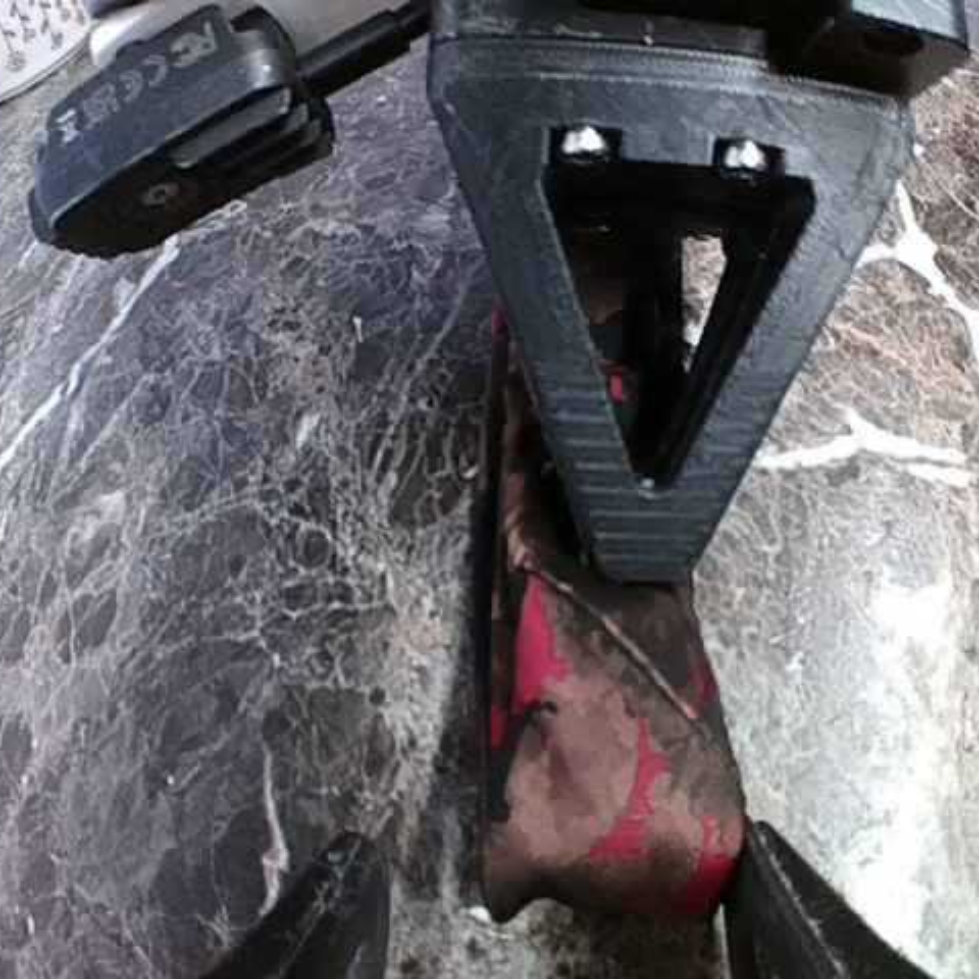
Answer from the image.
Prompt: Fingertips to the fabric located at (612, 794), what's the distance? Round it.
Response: The distance from the fingertips to the fabric located at (612, 794) is 2cm.

